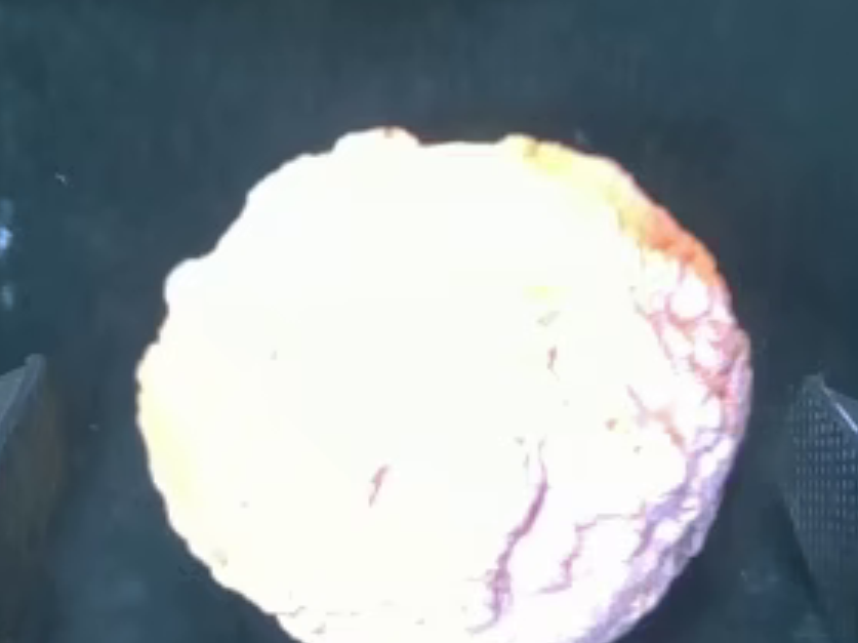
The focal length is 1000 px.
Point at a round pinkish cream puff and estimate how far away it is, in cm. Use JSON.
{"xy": [441, 419], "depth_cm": 10.5}
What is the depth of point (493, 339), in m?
0.105
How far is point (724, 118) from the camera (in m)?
0.150
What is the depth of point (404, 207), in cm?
11.5
